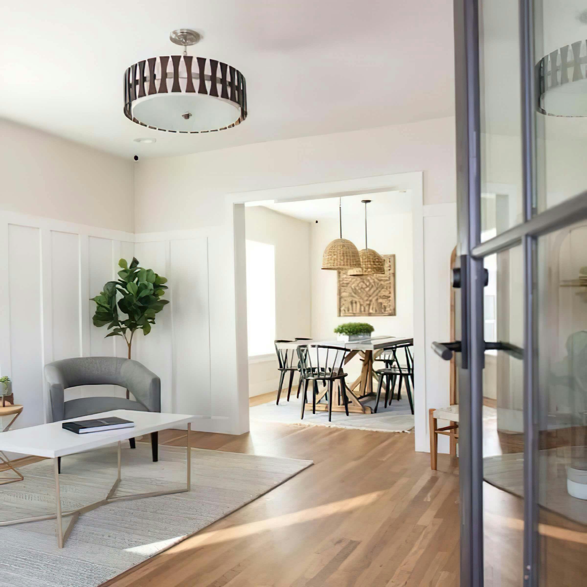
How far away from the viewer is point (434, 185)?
4.77 metres

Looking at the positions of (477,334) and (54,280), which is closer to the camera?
(477,334)

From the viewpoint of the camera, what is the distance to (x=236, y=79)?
10.5 feet

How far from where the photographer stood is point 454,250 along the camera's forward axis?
15.2 ft

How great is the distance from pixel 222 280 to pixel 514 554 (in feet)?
16.2

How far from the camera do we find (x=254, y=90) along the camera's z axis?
415 centimetres

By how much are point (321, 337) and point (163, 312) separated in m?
4.18

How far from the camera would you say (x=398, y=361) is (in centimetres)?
740

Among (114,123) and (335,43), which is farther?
(114,123)

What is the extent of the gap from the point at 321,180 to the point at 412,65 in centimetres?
162

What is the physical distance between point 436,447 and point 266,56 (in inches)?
114

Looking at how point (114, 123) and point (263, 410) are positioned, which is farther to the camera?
point (263, 410)

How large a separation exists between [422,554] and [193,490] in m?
1.60

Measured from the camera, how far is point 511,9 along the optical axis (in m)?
0.84

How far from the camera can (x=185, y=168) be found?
5.87 meters

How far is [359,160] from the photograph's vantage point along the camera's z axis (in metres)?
5.09

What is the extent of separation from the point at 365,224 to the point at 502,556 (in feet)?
27.9

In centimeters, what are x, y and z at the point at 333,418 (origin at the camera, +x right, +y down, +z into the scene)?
(43, 135, 628)

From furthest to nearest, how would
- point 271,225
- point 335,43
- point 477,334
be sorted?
point 271,225
point 335,43
point 477,334

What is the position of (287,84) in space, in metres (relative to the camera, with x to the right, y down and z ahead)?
(-0.04, -1.45, 4.05)

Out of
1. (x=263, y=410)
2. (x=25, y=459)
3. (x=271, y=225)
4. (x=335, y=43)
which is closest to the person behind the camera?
(x=335, y=43)

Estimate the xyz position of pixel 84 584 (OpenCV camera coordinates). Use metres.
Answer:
(-0.87, 1.21, 2.43)

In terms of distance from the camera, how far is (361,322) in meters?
8.14
